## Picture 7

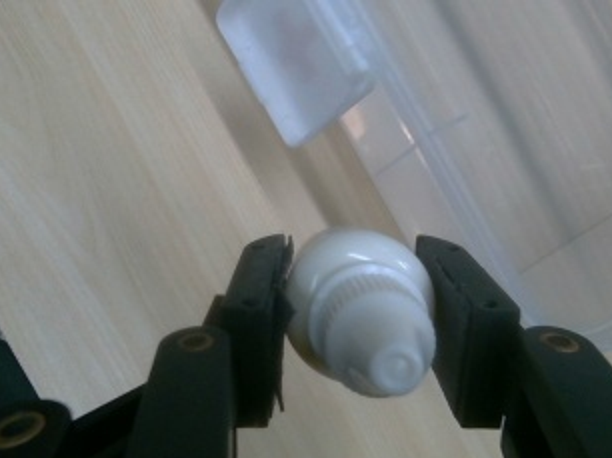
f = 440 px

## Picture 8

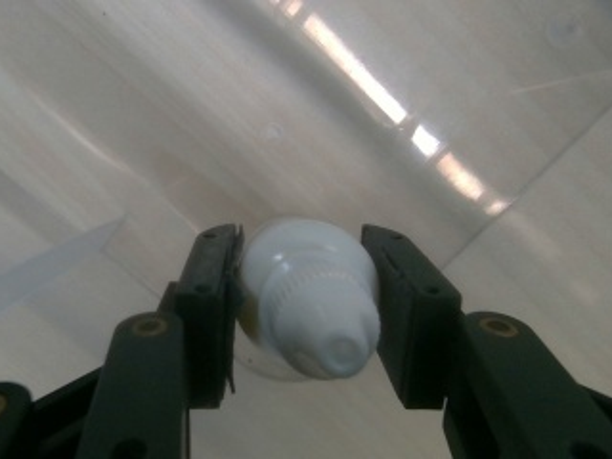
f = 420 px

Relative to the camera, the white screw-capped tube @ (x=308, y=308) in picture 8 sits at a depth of 71 mm.
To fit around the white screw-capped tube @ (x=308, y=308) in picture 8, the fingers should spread 26 mm.
